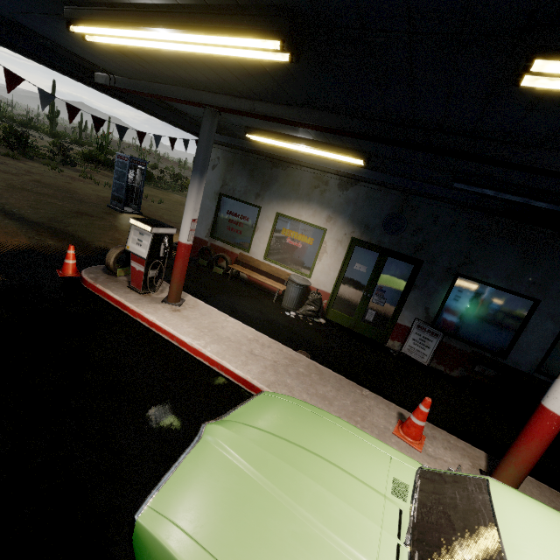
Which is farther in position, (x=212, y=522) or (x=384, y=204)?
(x=384, y=204)

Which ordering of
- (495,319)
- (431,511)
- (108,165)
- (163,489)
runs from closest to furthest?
(163,489), (431,511), (495,319), (108,165)

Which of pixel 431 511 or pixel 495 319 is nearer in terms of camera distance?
pixel 431 511

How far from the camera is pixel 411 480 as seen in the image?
249 cm

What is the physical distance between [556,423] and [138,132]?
9504 millimetres

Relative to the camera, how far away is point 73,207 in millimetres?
12023

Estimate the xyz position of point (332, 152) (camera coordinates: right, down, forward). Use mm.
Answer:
(1131, -2721, 5984)

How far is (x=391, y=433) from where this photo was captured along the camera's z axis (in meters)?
4.21

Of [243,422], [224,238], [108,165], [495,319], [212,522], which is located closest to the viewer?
[212,522]

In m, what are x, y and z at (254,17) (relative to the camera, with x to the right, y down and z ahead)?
(-0.21, -2.12, 2.26)

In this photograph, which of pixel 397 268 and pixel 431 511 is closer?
pixel 431 511

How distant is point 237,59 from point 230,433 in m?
3.96

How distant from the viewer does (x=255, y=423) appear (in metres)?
2.70

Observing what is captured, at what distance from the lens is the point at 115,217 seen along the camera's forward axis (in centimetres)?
1264

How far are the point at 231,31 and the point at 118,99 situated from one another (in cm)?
564

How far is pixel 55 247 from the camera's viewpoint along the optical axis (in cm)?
764

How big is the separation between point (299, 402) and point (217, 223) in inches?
311

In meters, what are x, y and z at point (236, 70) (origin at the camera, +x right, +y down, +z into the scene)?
(-0.55, -2.65, 3.54)

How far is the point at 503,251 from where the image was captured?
6.42 metres

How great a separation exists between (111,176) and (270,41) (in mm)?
31512

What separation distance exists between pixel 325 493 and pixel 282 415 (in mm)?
850

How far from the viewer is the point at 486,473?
3971 millimetres

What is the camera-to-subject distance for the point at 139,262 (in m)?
5.89
